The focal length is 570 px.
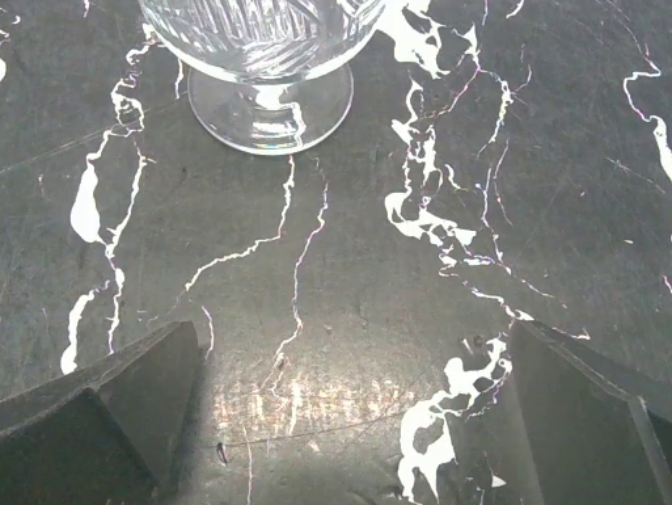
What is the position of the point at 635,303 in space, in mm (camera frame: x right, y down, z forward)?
(97, 17, 179)

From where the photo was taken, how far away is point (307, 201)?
185mm

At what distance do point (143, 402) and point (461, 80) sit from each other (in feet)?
0.51

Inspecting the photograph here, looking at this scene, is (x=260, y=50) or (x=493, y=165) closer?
(x=260, y=50)

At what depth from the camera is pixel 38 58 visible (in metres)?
0.20

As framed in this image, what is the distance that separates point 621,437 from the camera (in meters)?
0.09

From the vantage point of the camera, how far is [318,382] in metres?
0.17

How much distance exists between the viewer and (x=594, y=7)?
0.22 metres

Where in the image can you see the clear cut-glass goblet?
(261, 21)

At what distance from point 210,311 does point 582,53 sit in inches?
6.62

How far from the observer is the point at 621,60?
0.704 ft

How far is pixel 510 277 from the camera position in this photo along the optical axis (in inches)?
7.07

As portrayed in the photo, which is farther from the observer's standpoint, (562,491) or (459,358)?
(459,358)

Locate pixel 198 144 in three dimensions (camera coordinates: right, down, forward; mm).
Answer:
(-45, -35, 190)

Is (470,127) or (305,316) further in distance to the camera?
(470,127)

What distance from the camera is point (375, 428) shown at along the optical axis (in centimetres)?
16.1

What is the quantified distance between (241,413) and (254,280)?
0.04 m

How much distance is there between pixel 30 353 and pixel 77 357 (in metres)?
0.01
